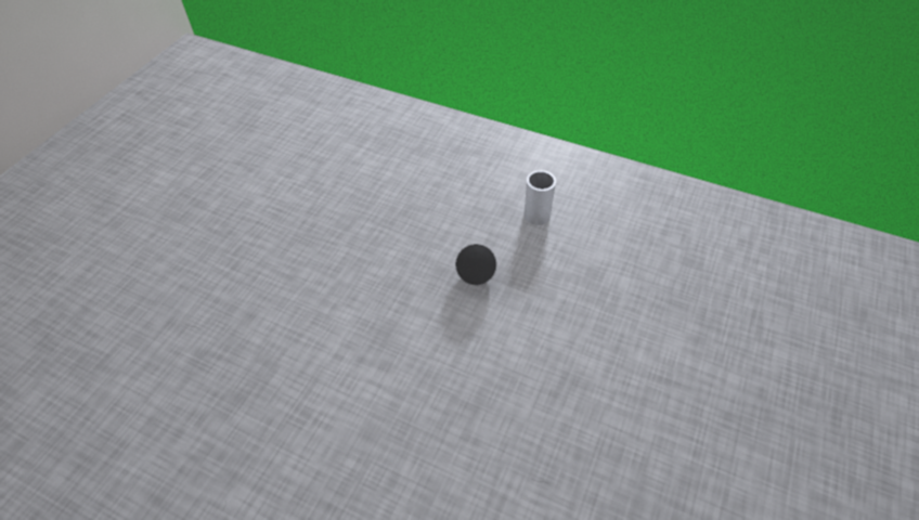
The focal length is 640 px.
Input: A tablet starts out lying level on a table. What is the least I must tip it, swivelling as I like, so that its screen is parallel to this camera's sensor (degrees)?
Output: 39 deg
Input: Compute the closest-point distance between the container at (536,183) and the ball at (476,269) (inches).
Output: 3 in
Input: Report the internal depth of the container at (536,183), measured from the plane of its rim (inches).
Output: 2 in
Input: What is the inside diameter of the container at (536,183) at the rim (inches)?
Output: 1 in
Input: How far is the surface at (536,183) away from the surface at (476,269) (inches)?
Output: 5 in
